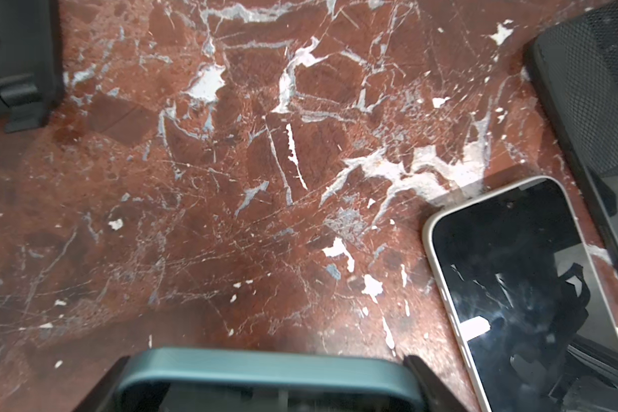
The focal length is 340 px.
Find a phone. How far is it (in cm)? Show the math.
Pixel: (548, 367)
Endpoints: (470, 376), (614, 325)
Size in pixels = sqrt((614 - 470)**2 + (376 - 325)**2) = 153 px
True size ~ 7.4 cm
Depth = focal length * true size / size in pixels = 340 * 7.4 / 153 = 16.4 cm
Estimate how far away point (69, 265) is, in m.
0.161
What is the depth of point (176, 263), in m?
0.163
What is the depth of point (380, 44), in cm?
17.6
